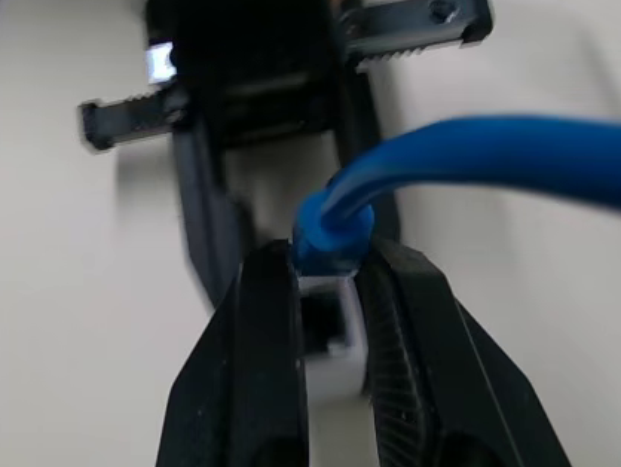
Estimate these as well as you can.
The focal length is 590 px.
Input: 35 mm: is the spot at (x=250, y=356) farther than that from the camera? (Y/N)
Output: Y
Input: Depth-wise, the spot at (x=410, y=280) or the spot at (x=317, y=106): which comes first? Reply in plain English.
Output: The spot at (x=410, y=280) is closer to the camera.
Input: At what distance from the camera does the spot at (x=256, y=372) appear? No need to be exact. Reply in plain English.
Output: Roughly 66 mm from the viewpoint.
Input: Roughly how far is the spot at (x=256, y=372) from the spot at (x=317, y=106) in the actual scene? No need to be exact. Reply in plain English.
Output: That's roughly 94 mm.
Input: So how far away from us is the spot at (x=241, y=374) in this picture? No need to be exact. Reply in plain English.
Output: It's about 65 mm away.
Input: does the spot at (x=305, y=52) sit closer to the lens than the spot at (x=260, y=374) does
(Y/N)
Output: N
Input: I want to know how far the spot at (x=410, y=280) is from the spot at (x=260, y=374). No need to be exact. Reply in plain English.
Output: It comes to 23 mm.
